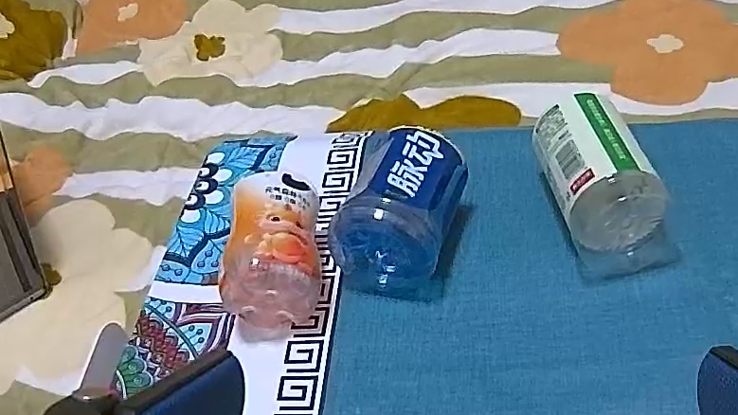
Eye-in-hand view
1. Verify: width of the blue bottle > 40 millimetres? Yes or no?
yes
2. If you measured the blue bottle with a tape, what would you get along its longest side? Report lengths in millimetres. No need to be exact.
101 millimetres
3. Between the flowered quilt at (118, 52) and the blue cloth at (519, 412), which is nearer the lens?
the blue cloth
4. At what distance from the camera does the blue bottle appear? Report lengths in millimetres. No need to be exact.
385 millimetres
